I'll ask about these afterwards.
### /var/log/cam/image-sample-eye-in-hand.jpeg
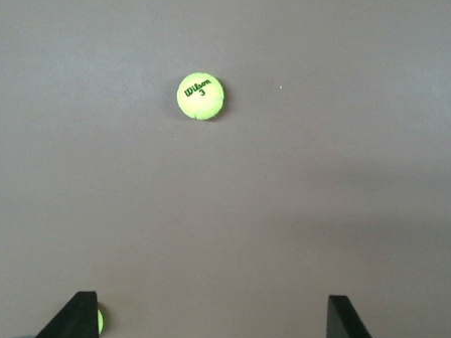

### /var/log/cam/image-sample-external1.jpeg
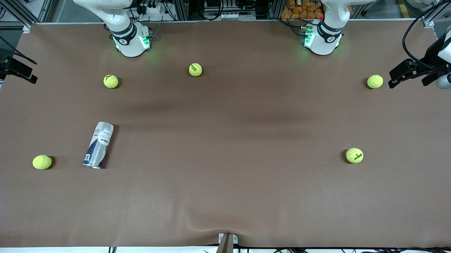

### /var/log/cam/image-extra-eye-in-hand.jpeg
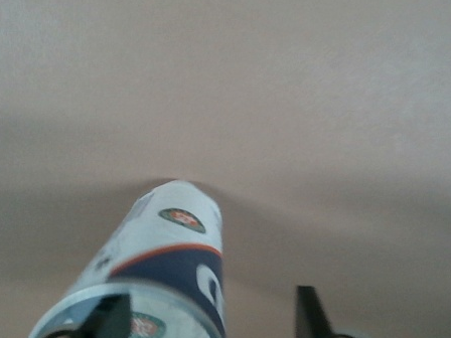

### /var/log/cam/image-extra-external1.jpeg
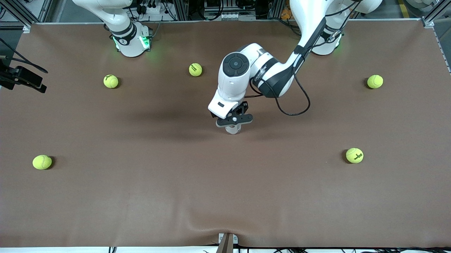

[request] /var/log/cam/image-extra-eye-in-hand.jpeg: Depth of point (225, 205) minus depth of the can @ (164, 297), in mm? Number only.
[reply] 199
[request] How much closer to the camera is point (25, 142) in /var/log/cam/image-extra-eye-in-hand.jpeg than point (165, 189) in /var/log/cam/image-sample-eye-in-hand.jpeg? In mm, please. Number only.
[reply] 308
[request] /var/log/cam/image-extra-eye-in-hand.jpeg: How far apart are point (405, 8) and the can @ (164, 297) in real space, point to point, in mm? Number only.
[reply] 314
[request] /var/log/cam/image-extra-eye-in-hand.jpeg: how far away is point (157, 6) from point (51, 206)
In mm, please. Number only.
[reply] 190
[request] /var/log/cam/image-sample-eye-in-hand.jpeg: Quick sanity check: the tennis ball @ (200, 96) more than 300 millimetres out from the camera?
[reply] Yep.
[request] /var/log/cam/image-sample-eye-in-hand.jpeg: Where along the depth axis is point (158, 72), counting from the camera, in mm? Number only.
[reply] 611
